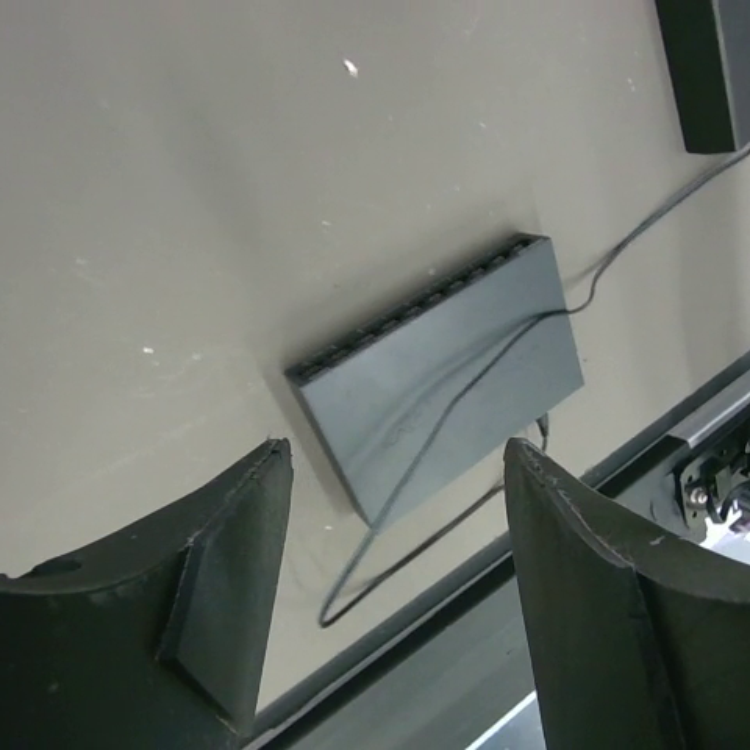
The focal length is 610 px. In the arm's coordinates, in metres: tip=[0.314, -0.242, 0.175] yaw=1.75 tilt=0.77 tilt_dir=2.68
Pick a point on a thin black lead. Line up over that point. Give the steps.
Thin black lead: at (467, 383)
Going straight down, the gripper lands at: (228, 336)
Error right in the picture: about 0.121 m
Error up in the picture: about -0.036 m
Picture right, in the arm's axes = (cos(yaw), sin(yaw)) = (cos(1.75), sin(1.75)) = (-0.178, 0.984)
Picture up, in the arm's axes = (-sin(yaw), cos(yaw)) = (-0.984, -0.178)
Move = error right * picture right + error up * picture up = 0.121 * (-0.178, 0.984) + (-0.036) * (-0.984, -0.178) = (0.014, 0.125) m
Target = tip + move = (0.314, -0.242) + (0.014, 0.125) = (0.328, -0.117) m
Length of the move = sqrt(0.014^2 + 0.125^2) = 0.126 m
Lined up before the move (within 0.02 m)? 0.126 >= 0.02, so no
